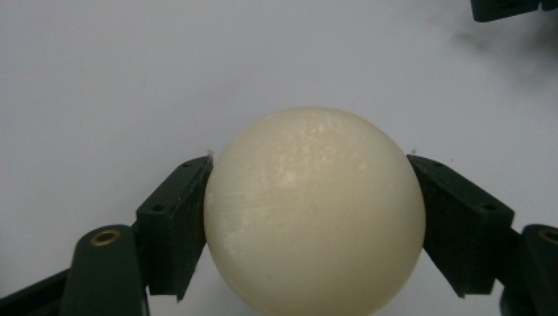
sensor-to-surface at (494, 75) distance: 21.5 cm.
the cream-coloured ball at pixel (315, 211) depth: 7.2 cm.
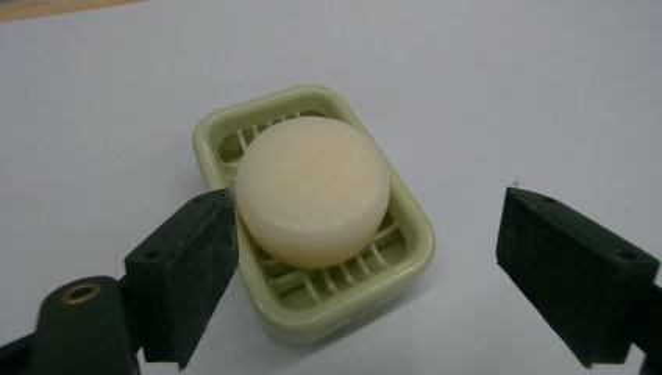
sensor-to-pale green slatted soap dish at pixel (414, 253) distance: 14.6 cm.
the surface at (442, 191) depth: 20.0 cm.
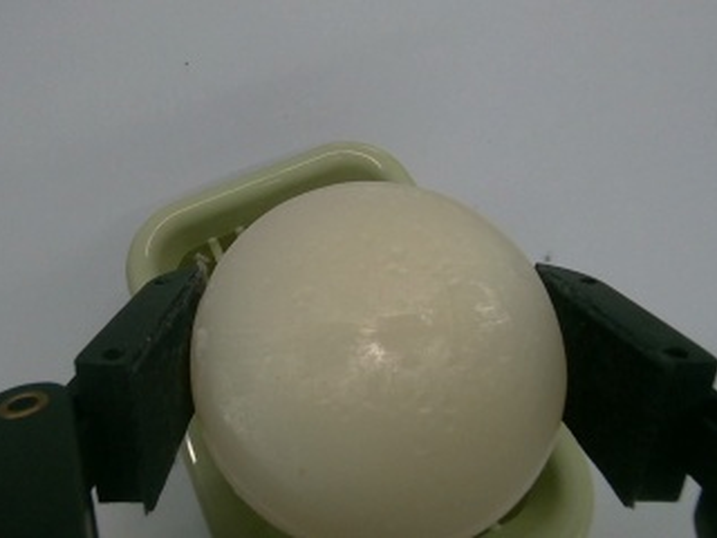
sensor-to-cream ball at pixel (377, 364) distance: 7.2 cm.
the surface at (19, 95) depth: 18.4 cm.
